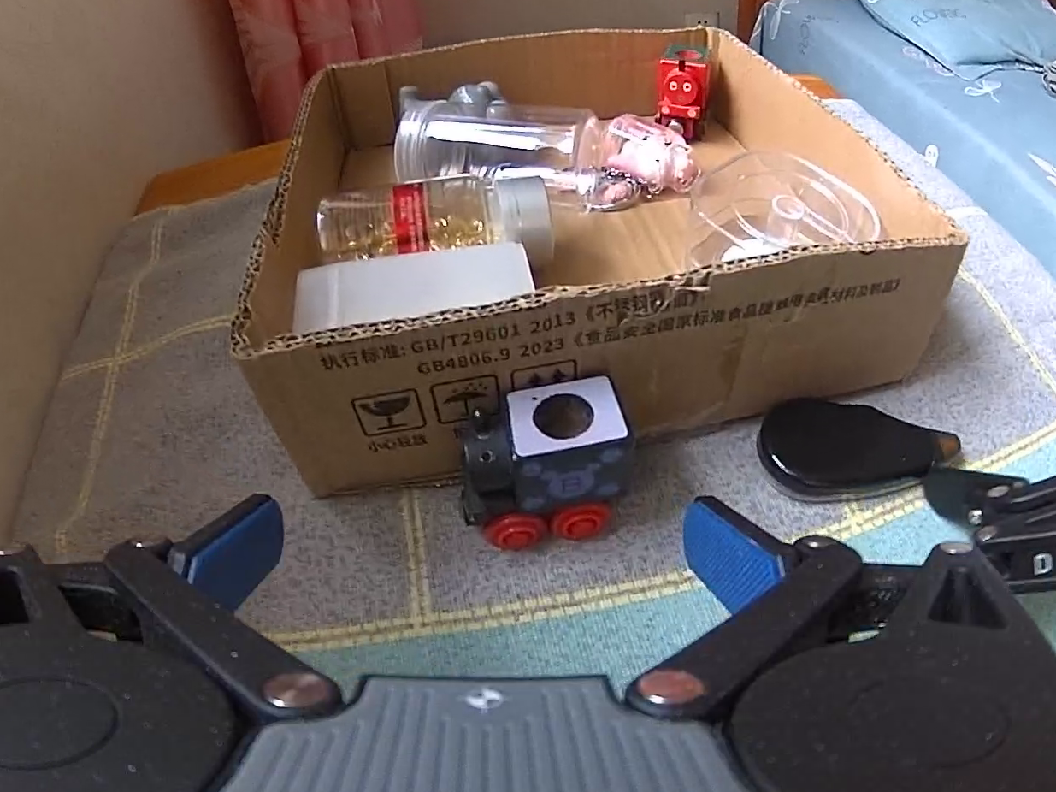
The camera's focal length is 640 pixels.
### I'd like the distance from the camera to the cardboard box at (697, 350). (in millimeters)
About 195 millimeters.

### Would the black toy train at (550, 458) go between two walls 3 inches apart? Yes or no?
Yes.

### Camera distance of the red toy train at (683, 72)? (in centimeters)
About 33.1 centimeters.

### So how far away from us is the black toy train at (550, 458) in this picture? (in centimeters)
About 17.6 centimeters.

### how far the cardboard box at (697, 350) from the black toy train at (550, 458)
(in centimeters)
About 6.0 centimeters.

